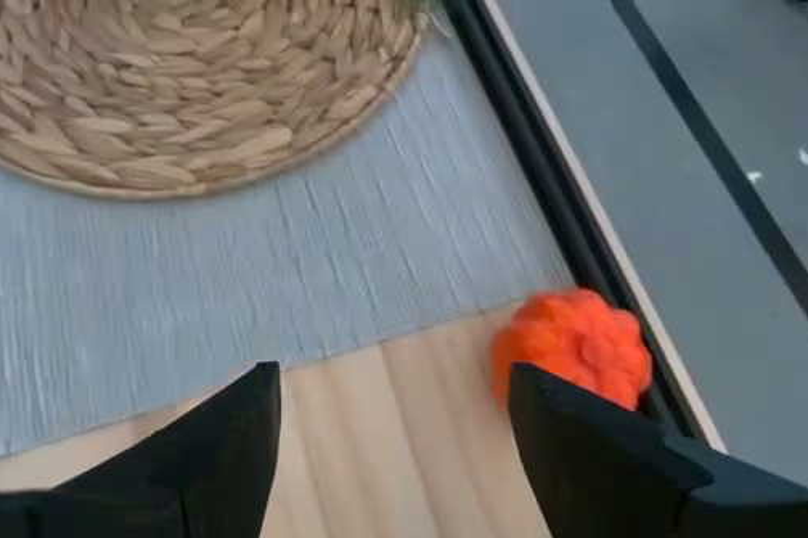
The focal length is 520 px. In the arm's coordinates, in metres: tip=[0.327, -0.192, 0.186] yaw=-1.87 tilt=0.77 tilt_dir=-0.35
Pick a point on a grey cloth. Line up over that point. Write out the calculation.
Grey cloth: at (126, 299)
Spot straight below the gripper: (358, 465)
Error right in the image ≈ -0.137 m
Error up in the image ≈ 0.092 m
Image right, in the arm's axes = (cos(yaw), sin(yaw)) = (cos(-1.87), sin(-1.87)) = (-0.295, -0.956)
Image up, in the arm's axes = (-sin(yaw), cos(yaw)) = (0.956, -0.295)
Move = error right × image right + error up × image up = -0.137 × (-0.295, -0.956) + 0.092 × (0.956, -0.295) = (0.128, 0.104) m
New position = tip + move = (0.327, -0.192) + (0.128, 0.104) = (0.455, -0.088) m
Length of the move = √(0.128² + 0.104²) = 0.165 m
Lined up before the move (within 0.02 m)? 0.165 ≥ 0.02, so no
